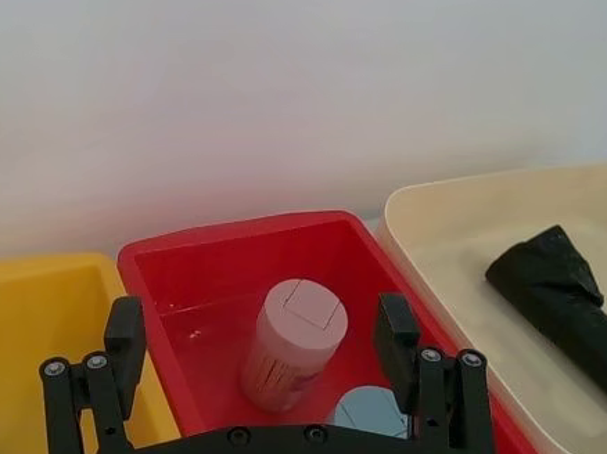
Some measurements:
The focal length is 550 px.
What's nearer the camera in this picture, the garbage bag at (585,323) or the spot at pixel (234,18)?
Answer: the spot at pixel (234,18)
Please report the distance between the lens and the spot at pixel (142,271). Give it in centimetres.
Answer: 36.0 cm
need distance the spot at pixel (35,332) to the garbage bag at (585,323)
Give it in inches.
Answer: 17.3 in
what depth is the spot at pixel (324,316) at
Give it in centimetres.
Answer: 33.3 cm
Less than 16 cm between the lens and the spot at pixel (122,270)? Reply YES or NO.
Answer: NO
